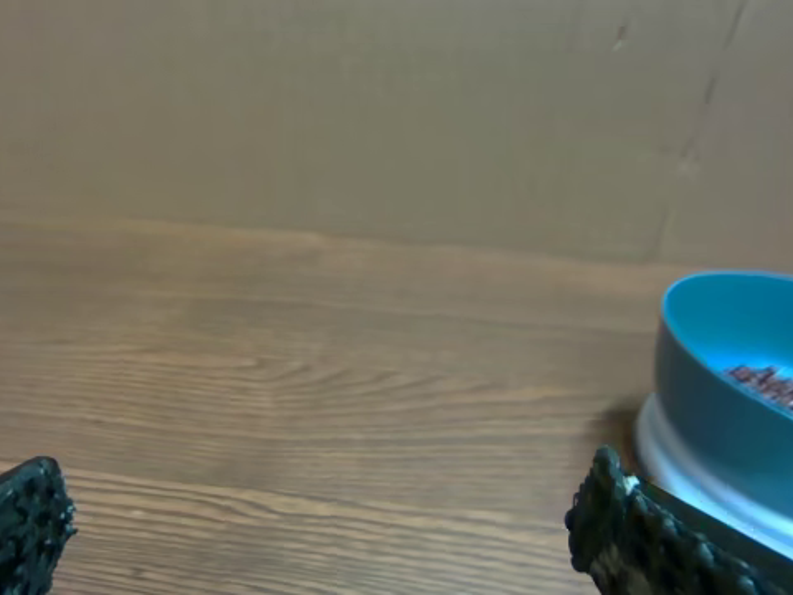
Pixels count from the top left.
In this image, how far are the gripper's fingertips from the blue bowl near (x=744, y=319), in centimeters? 36.9 centimetres
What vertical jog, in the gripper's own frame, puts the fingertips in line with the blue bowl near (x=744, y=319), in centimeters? down by 9.2 centimetres
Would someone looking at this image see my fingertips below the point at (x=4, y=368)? yes
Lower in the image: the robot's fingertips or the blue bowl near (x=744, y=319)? the robot's fingertips
